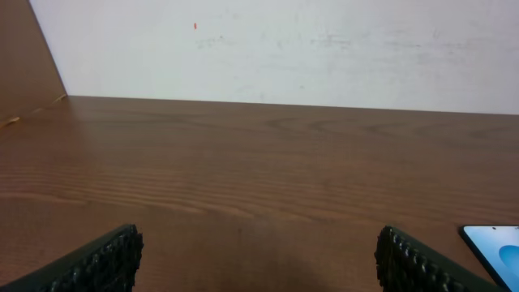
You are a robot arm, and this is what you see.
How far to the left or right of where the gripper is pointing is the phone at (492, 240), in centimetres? right: 25.1 centimetres
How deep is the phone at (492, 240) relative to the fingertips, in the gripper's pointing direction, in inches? 5.5 inches
